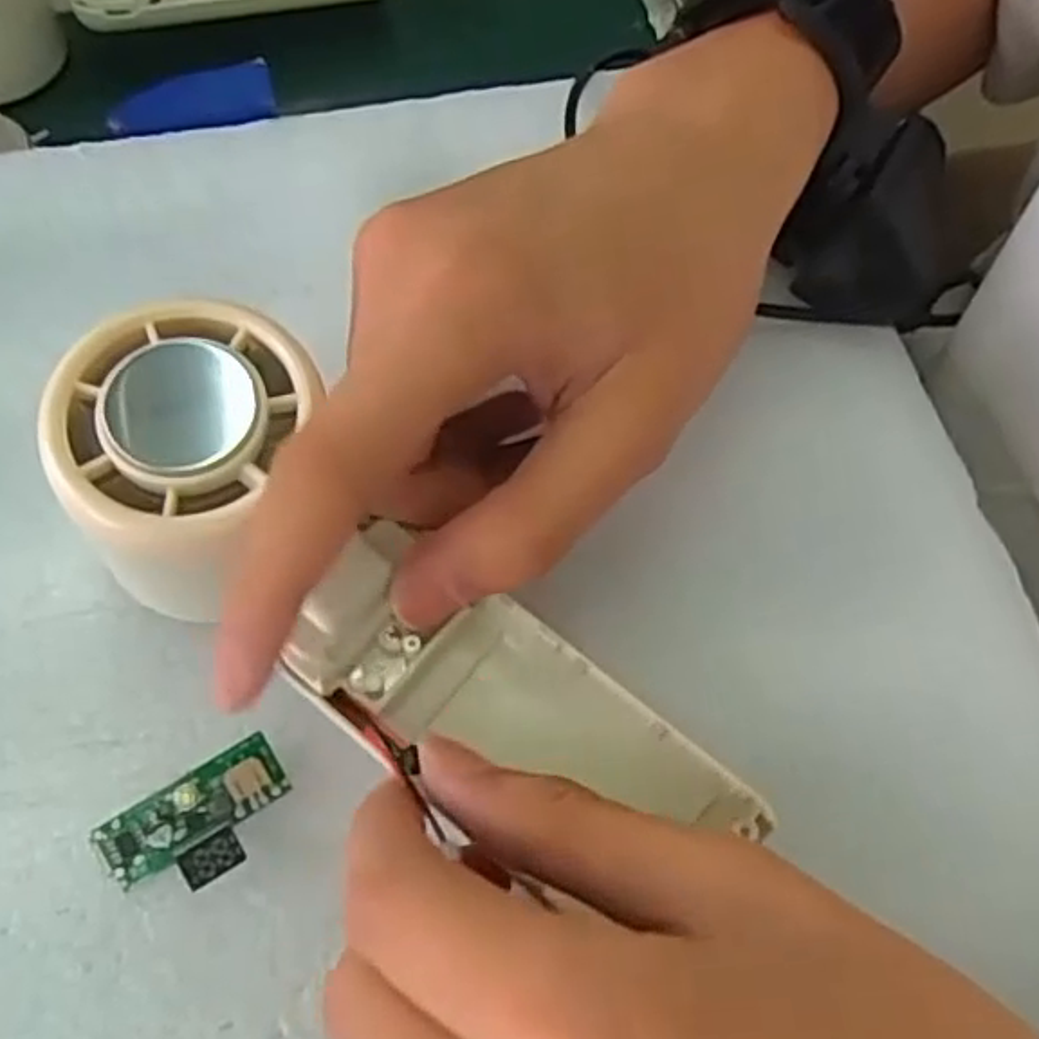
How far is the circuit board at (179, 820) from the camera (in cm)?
21.6
